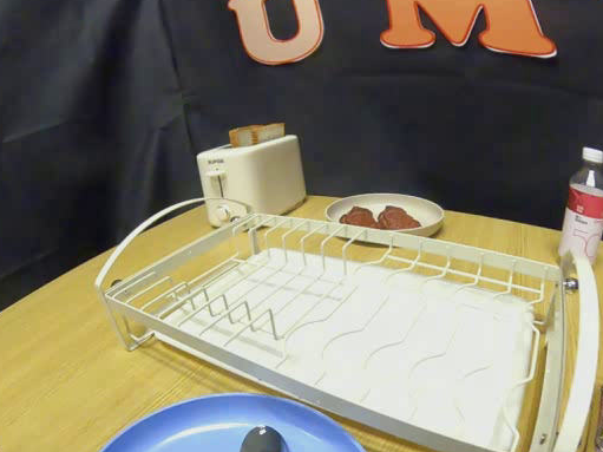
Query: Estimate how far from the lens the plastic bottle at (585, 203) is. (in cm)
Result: approx. 40.6 cm
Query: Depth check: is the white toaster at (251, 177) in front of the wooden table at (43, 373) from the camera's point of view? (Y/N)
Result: N
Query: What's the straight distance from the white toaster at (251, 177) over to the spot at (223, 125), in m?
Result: approx. 0.514 m
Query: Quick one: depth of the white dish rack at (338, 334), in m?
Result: approx. 0.347 m
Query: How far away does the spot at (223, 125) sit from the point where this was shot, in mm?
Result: approx. 1050 mm
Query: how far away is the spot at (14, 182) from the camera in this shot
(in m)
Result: approx. 0.780 m
